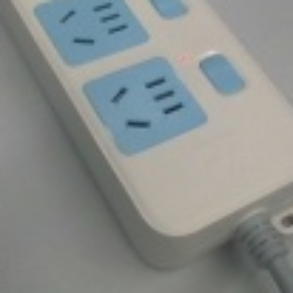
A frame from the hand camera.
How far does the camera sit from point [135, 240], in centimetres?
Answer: Approximately 21.2 cm.
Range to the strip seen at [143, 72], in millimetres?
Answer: Approximately 227 mm.
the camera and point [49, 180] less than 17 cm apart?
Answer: Nope.
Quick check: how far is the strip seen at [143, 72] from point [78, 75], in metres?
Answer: Approximately 0.023 m.
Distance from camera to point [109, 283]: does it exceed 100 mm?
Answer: Yep.
